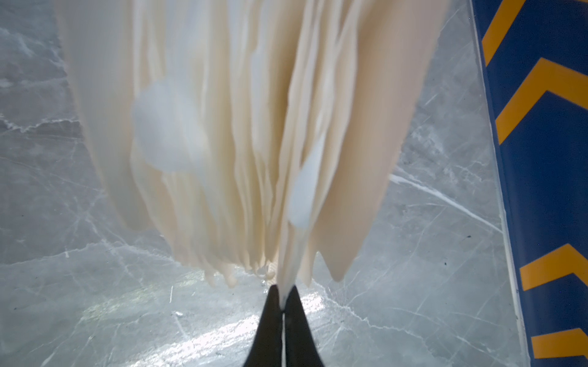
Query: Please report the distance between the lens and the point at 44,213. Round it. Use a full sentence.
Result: The photo places the point at 44,213 at a depth of 5 in.
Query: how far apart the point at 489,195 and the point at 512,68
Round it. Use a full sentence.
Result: The segment joining the point at 489,195 and the point at 512,68 has a length of 5 in.
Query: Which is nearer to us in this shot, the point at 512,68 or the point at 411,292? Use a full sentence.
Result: Of the point at 512,68 and the point at 411,292, nearest the camera position is the point at 411,292.
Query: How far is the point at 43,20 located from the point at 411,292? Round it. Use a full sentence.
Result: Measured point to point, the point at 43,20 and the point at 411,292 are 13 in apart.
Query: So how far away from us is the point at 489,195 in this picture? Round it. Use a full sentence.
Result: The depth of the point at 489,195 is 7 in.
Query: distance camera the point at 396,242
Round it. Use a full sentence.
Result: The camera's distance to the point at 396,242 comes out to 7 in.
